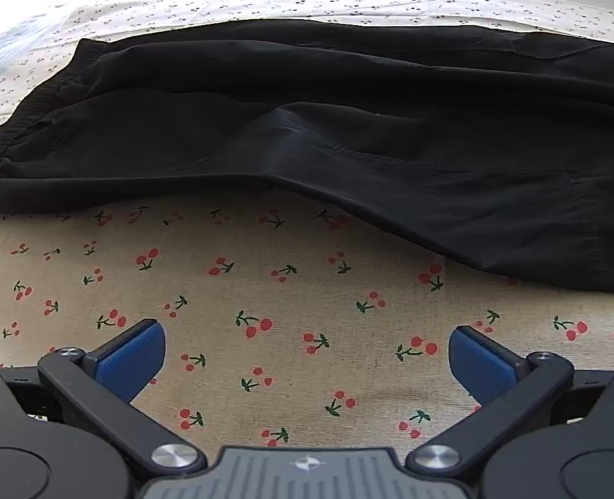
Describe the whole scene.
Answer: A black piece of fabric, which looks like a garment, lies across a beige cloth printed with red cherries and green leaves. Behind it is a white fabric with a small dark print. A dark gripper with two blue-padded fingers reaches in from the bottom of the view.
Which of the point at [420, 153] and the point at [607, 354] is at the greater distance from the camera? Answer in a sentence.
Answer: For the point at [420, 153] versus the point at [607, 354], the deeper object is the point at [420, 153].
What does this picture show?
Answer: It shows a gripper with blue pads held open in front of a black piece of fabric lying on a cherry-patterned cloth.
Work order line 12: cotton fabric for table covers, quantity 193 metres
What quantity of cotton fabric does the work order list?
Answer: The work order lists 193 metres of cotton fabric.
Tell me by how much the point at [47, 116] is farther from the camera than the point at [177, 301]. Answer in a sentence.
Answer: The depth gap between the point at [177, 301] and the farther point at [47, 116] is 13.7 cm.
